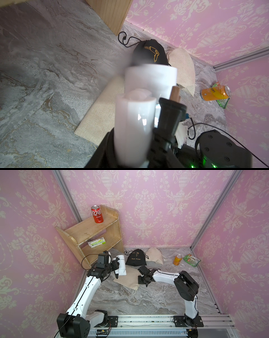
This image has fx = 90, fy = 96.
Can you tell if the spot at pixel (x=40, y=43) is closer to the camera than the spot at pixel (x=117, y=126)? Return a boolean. false
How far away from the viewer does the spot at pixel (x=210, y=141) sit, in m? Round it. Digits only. 0.19
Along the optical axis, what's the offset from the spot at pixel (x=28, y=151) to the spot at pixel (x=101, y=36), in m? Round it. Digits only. 0.15
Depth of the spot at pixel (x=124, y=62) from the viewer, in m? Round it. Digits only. 0.38
